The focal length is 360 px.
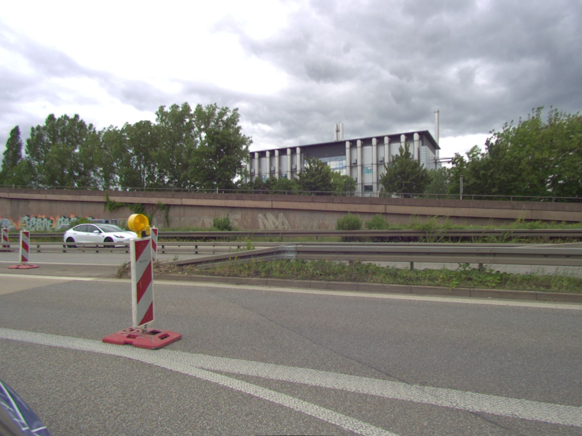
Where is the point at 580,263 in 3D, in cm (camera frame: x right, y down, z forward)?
(502, 76, 620)

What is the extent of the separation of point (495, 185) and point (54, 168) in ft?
225

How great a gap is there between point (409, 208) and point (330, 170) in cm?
2428

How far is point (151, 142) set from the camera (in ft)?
194

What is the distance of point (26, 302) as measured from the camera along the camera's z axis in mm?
7788

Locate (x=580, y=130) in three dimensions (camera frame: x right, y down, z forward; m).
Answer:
(32.56, -9.54, 40.22)

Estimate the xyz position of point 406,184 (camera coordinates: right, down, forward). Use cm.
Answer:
(1241, -357, 3878)

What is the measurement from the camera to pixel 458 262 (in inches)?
272

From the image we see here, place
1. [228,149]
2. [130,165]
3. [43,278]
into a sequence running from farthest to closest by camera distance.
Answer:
[130,165] > [228,149] > [43,278]

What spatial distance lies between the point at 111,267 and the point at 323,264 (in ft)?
33.2

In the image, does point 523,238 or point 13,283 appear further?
point 523,238

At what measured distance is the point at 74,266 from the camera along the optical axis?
15.1 meters

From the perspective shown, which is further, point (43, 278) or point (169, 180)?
point (169, 180)

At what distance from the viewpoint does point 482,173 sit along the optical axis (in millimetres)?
35982

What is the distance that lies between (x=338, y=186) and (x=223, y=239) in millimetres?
26447

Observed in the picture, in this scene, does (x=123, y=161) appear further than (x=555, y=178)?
Yes

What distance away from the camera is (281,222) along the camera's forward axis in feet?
107

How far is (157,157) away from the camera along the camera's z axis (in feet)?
200

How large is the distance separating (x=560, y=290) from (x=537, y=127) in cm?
4072

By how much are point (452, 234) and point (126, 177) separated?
168 ft

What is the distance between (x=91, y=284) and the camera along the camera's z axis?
32.6 ft

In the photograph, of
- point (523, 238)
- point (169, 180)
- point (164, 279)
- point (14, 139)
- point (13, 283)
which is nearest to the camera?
point (164, 279)

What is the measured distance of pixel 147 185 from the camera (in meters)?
63.2
